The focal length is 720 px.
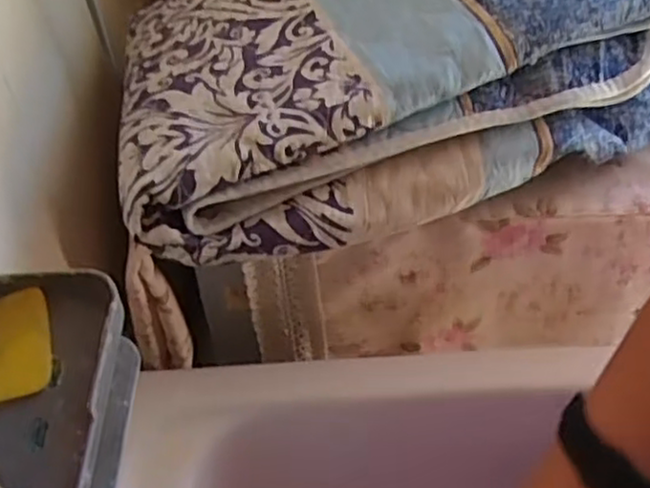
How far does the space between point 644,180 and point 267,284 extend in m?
0.300

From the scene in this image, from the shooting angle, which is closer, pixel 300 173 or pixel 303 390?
pixel 300 173

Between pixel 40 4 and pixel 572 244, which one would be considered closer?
pixel 40 4

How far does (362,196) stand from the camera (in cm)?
47.4

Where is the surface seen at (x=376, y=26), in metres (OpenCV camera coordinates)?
(0.037, -0.158, 0.506)

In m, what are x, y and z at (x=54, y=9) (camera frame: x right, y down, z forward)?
(-0.189, -0.166, 0.493)

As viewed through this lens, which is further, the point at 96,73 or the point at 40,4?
the point at 96,73

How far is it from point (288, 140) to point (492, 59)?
0.148m

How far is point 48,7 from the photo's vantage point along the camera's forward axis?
0.488 metres

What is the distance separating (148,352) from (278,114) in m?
0.265

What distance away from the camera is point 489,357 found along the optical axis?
55.8cm

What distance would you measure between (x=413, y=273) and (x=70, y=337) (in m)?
0.315

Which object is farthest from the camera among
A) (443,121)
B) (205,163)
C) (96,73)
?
(96,73)

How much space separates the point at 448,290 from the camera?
577 mm

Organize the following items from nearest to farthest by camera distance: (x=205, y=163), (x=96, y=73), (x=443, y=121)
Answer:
(x=205, y=163) < (x=443, y=121) < (x=96, y=73)

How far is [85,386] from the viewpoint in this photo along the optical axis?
29.0 centimetres

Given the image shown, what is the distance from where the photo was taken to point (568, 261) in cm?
55.5

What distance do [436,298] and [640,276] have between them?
0.159 meters

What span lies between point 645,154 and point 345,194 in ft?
0.819

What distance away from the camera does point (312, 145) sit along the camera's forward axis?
1.474 ft

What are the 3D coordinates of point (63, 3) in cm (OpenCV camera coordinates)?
(-18.5, -17.1, 49.6)

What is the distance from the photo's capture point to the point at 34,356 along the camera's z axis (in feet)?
0.967

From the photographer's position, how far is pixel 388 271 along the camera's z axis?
556 mm
